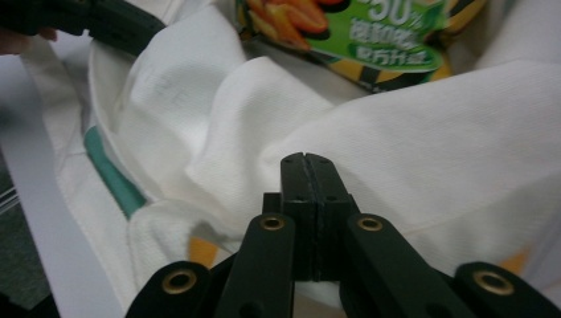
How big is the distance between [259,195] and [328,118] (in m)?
0.043

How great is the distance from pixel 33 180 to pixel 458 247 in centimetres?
21.3

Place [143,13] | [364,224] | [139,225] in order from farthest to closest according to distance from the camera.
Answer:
[143,13]
[139,225]
[364,224]

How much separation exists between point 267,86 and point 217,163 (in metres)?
0.047

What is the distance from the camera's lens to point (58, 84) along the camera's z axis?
210mm

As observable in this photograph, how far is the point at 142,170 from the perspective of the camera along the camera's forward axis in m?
0.142

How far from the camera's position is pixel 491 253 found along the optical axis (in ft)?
0.293

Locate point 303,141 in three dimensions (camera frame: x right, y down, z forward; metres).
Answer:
(0.010, -0.008, 0.126)

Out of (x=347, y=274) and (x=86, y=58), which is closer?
(x=347, y=274)

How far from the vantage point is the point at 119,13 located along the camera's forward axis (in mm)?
163

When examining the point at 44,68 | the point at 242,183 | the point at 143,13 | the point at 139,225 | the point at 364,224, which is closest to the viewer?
the point at 364,224

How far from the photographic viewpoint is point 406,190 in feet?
0.324

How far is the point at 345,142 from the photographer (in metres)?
0.111

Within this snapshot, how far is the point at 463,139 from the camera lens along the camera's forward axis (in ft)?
0.399

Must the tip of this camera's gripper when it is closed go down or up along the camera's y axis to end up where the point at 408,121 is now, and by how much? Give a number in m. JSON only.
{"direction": "up", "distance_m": 0.021}

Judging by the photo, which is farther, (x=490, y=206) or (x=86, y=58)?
(x=86, y=58)

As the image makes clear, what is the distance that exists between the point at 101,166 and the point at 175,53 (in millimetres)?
75

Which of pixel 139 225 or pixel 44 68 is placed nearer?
pixel 139 225

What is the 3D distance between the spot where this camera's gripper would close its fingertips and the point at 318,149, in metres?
0.015

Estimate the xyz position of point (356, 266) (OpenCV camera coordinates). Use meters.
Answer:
(0.017, 0.024, 0.064)

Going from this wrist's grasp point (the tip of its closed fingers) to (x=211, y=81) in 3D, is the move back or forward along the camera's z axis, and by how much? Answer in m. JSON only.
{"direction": "forward", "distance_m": 0.041}

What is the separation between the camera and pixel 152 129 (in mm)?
155

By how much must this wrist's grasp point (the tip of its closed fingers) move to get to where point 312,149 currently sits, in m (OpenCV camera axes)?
(0.005, -0.011, 0.010)

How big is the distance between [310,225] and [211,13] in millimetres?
138

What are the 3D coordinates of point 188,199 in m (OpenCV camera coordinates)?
(-0.038, 0.017, 0.120)

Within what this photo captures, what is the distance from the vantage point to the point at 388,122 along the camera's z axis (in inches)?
4.33
